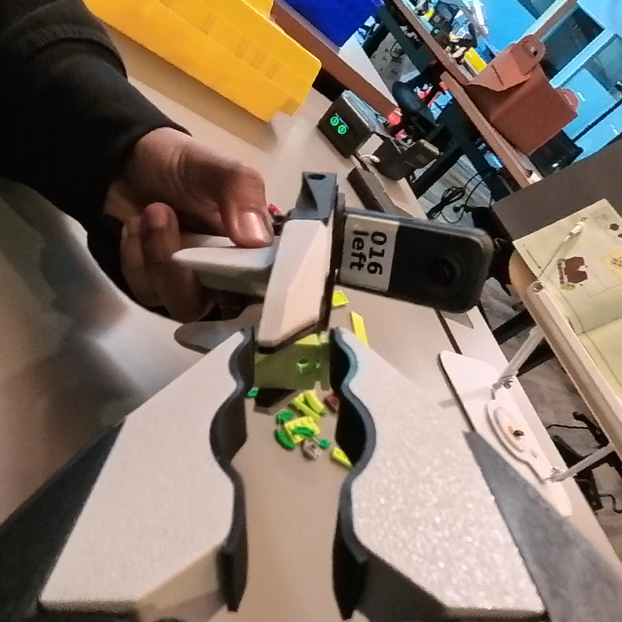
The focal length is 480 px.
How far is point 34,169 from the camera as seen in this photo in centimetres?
27.8

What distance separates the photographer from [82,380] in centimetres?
25.6

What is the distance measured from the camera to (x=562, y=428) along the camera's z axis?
9.000 ft

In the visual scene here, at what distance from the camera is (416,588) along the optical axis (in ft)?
0.200

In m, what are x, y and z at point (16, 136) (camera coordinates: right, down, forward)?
(-0.163, -0.092, 0.273)

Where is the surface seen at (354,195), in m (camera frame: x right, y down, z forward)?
(0.063, -0.165, 0.762)

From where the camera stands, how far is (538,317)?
52.7 centimetres

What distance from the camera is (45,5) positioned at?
27.1 cm

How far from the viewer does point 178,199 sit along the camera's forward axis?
9.46 inches

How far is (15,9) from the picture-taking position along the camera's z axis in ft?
0.874

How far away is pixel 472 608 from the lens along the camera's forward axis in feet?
0.193
